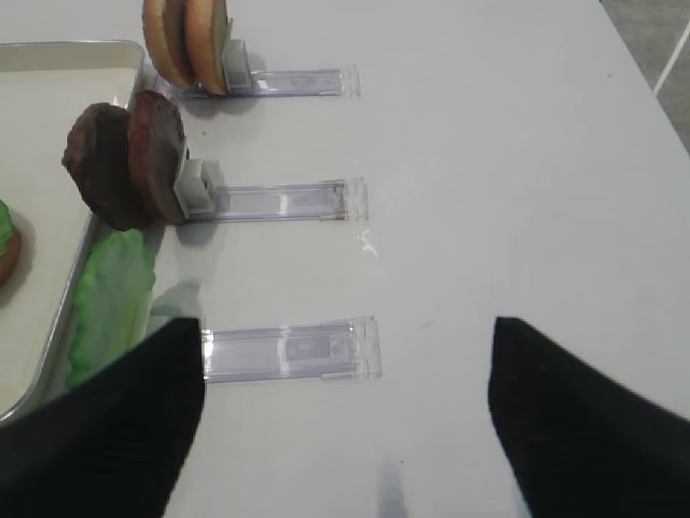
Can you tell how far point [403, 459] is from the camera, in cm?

roughly 28.0 centimetres

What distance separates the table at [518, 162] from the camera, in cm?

roughly 42.2 centimetres

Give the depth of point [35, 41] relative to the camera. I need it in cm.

roughly 46.0 centimetres

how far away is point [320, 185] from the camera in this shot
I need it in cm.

roughly 39.7 centimetres

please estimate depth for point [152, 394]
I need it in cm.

roughly 9.3 centimetres

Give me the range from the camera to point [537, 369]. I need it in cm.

roughly 9.7 centimetres

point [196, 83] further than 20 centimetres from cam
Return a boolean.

true

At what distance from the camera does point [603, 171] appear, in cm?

roughly 41.9 centimetres

